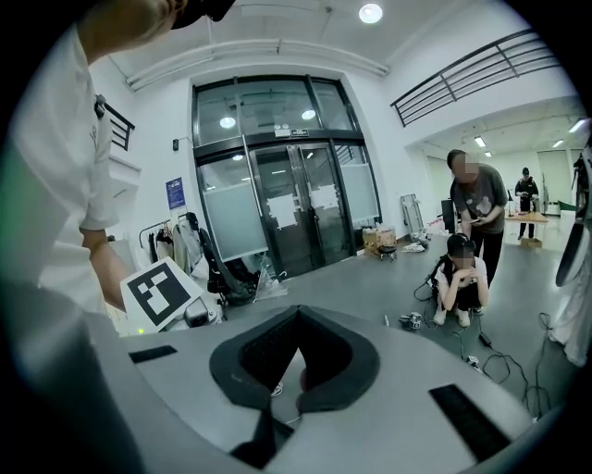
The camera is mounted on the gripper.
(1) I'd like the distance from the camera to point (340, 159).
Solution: 268.2 cm or so.
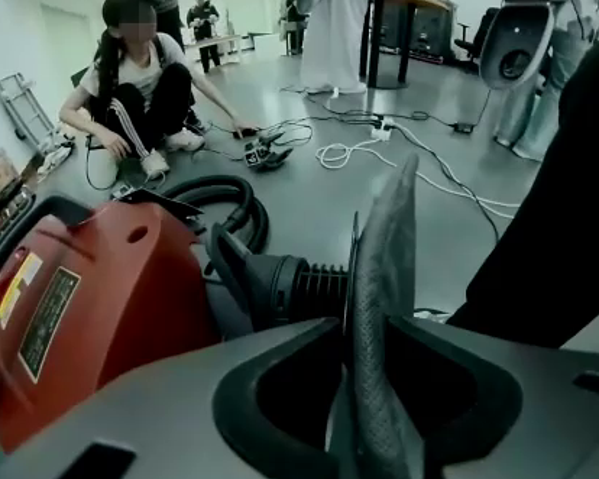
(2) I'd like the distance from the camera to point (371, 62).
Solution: 148.6 cm or so.
